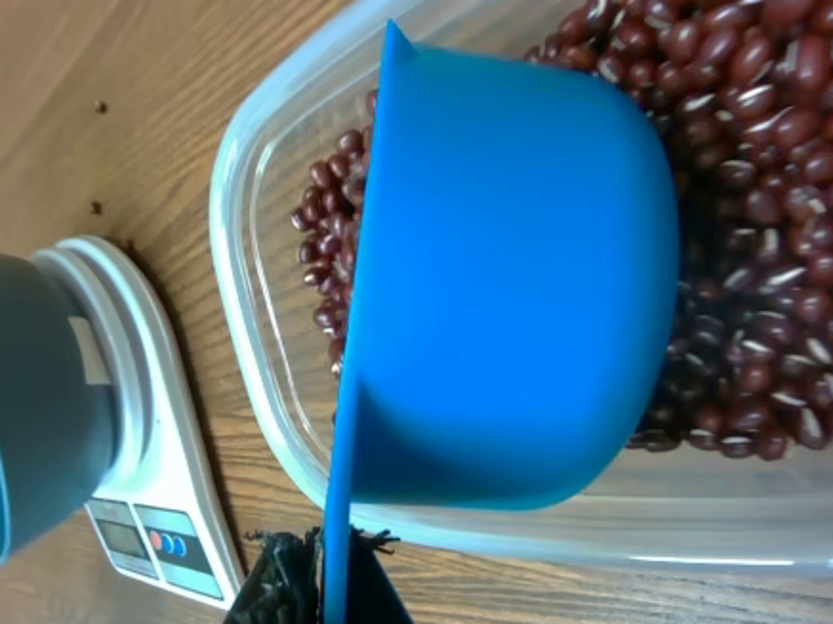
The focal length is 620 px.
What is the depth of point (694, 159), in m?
0.117
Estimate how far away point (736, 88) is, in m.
0.107
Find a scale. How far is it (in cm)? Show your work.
Position in the image: (155, 506)
Opposite edges: (78, 238), (179, 594)
Span in pixels = sqrt((179 - 78)^2 + (594 - 238)^2) = 370 px
Physical span ≈ 21.5 cm
Depth = focal length * physical span / span in pixels = 620 * 21.5 / 370 = 36.0 cm
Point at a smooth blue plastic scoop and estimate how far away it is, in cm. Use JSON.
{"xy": [511, 315], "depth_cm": 9.3}
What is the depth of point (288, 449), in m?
0.171
